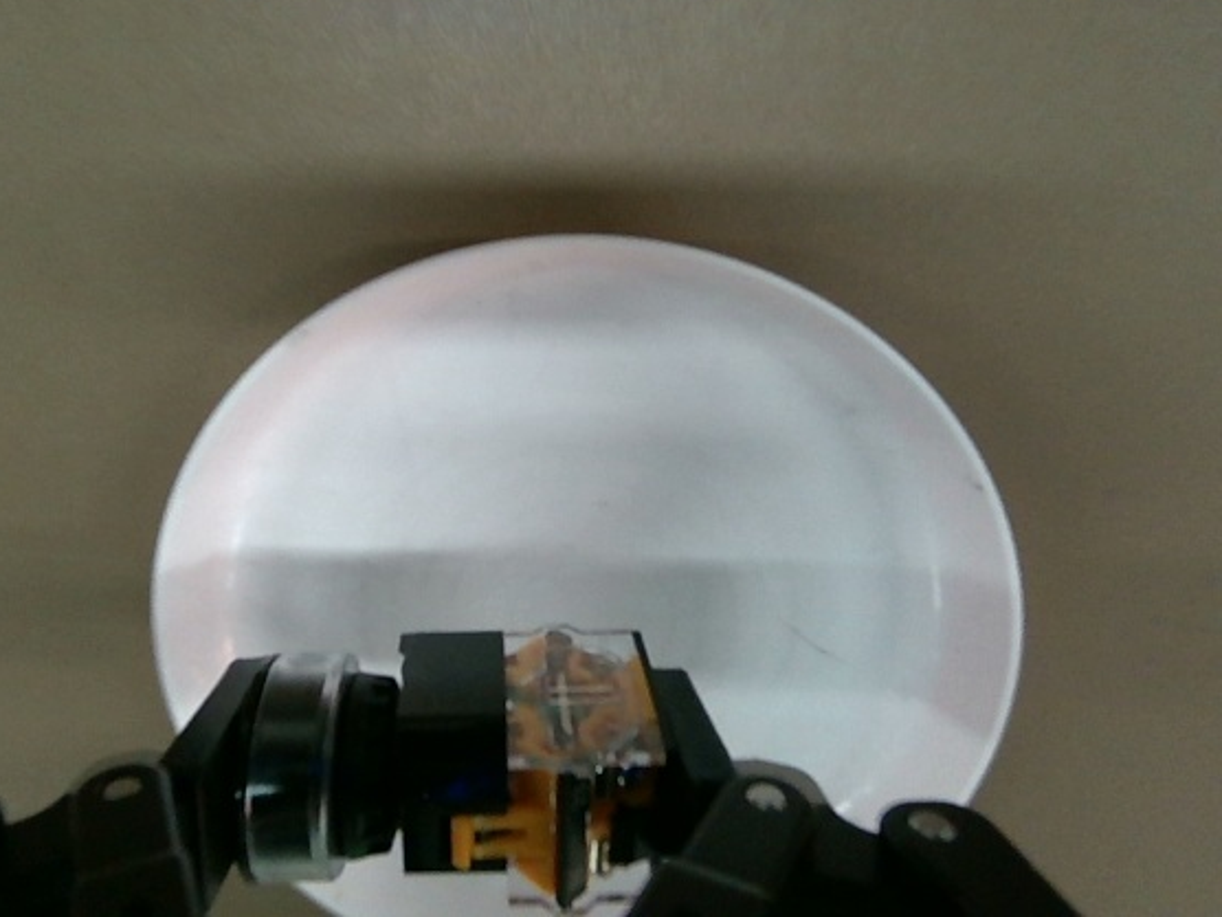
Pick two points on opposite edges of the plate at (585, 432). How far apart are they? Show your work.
Physical span ≈ 16.8 cm
Edge pixels: (191, 451), (1015, 570)
Span in pixels = √((1015 − 191)² + (570 − 451)²) = 833 px
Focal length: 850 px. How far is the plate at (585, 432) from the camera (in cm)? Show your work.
Distance from the camera = focal length × physical span ÷ span in pixels = 850 × 16.8 ÷ 833 = 17.1 cm
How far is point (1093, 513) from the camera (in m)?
0.19
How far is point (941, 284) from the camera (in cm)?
17.4
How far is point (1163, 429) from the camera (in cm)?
17.9
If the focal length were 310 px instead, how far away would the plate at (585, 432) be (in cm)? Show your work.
Distance from the camera = focal length × physical span ÷ span in pixels = 310 × 16.8 ÷ 833 = 6.3 cm
